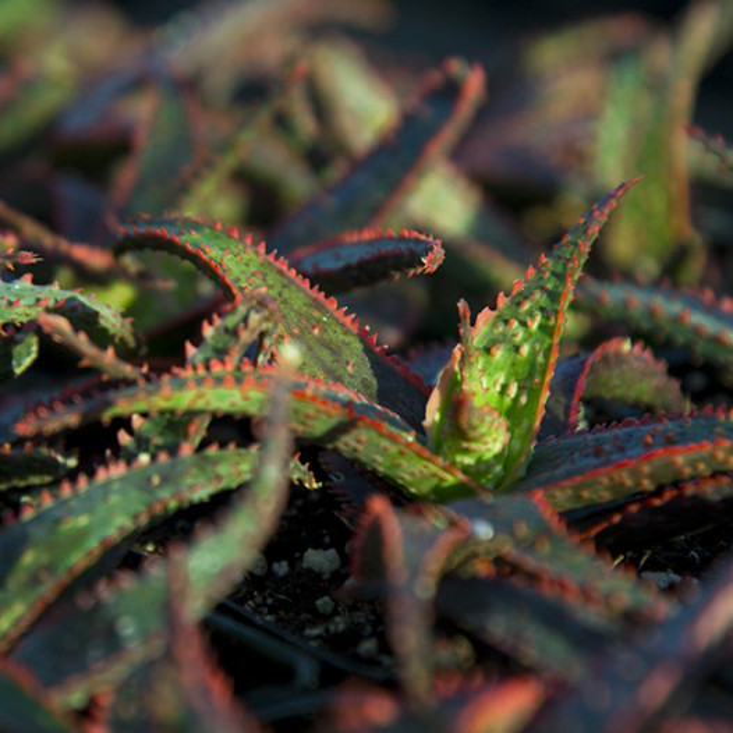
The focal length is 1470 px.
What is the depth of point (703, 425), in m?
0.201
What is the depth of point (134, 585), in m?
0.170
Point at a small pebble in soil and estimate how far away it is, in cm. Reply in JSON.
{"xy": [662, 579], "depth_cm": 21.6}
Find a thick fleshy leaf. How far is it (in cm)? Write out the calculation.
Location: (310, 422)
Edges: (29, 414), (481, 489)
Apparent size = √((481 − 29)² + (489 − 414)²) = 458 px
Physical size ≈ 5.9 cm
Distance from the camera = focal length × physical size ÷ apparent size = 1470 × 5.9 ÷ 458 = 18.9 cm
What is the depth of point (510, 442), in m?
0.208
